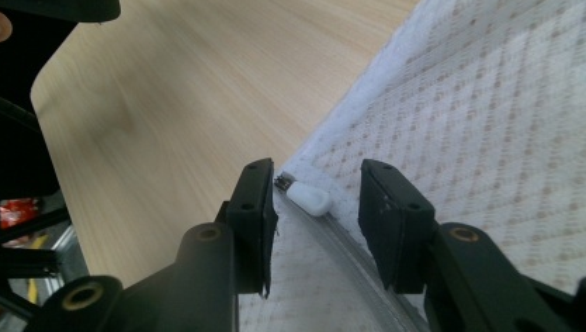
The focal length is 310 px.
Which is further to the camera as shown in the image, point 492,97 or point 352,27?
point 352,27

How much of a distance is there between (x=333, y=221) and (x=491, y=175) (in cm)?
5.6

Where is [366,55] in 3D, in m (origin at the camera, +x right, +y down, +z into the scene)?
(0.032, -0.049, 0.136)

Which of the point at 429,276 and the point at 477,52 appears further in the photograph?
the point at 477,52

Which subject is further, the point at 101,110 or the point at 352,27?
the point at 101,110

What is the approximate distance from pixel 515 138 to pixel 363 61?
2.63 inches

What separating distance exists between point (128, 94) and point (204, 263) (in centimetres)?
19.3

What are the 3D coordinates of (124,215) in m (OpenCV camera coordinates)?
(-0.100, 0.030, 0.179)

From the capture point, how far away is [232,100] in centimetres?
16.4

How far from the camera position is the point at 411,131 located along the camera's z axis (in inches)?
4.51

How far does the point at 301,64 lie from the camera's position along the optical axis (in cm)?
15.0

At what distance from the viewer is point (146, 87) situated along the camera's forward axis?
204 millimetres

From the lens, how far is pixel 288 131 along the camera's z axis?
0.14 m

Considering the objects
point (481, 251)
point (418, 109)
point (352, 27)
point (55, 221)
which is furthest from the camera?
point (55, 221)

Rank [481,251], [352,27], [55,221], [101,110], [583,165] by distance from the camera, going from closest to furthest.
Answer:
[481,251] → [583,165] → [352,27] → [101,110] → [55,221]

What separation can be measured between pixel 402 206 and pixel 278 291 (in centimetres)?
7.5

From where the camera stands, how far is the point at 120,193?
18.7 cm

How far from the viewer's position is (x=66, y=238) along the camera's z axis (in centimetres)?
129.1

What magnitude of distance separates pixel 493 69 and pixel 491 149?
2.7 cm

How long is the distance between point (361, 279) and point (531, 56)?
0.09m

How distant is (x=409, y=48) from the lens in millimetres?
112

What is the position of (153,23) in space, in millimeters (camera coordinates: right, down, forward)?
(-103, -105, 223)

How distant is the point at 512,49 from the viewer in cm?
10.0
